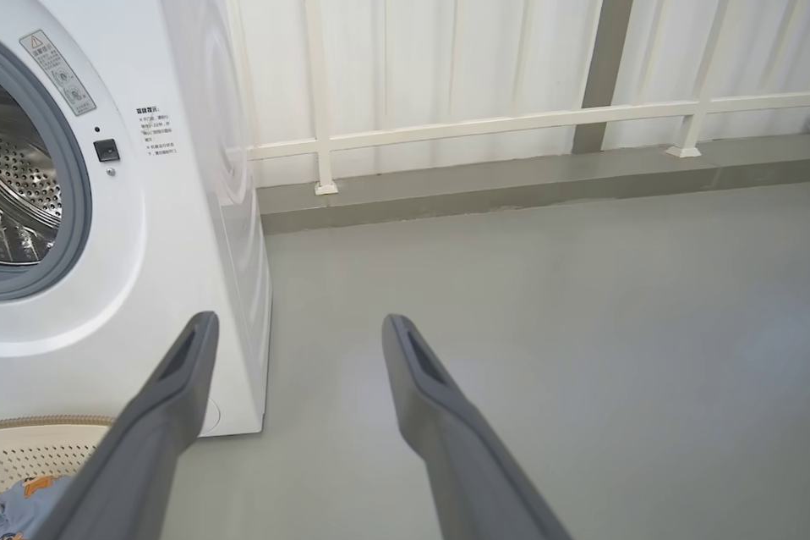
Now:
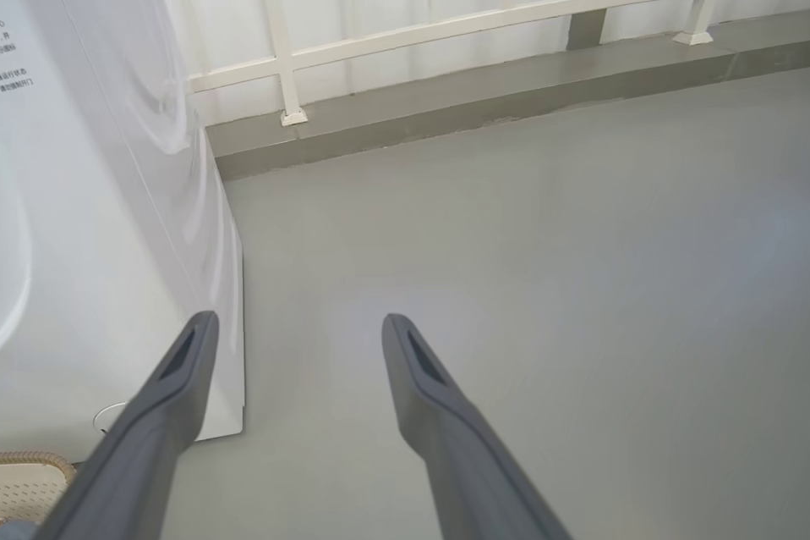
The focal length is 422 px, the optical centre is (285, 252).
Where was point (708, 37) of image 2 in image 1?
[697, 152]
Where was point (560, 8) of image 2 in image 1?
[564, 119]
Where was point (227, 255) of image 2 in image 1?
[262, 291]
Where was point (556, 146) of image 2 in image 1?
[553, 234]
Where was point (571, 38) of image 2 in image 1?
[575, 144]
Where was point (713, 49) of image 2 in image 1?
[700, 162]
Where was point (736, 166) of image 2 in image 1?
[710, 264]
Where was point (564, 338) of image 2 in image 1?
[538, 390]
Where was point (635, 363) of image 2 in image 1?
[596, 414]
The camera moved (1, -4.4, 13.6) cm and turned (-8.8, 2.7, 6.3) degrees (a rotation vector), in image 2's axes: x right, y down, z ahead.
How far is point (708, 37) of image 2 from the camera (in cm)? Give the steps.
Match in image 1: (697, 152)
Lens distortion: too large to triangulate
Estimated depth ≈ 100.1 cm
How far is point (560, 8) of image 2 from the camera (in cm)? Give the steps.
Match in image 1: (564, 119)
Lens distortion: too large to triangulate
Estimated depth ≈ 98.2 cm
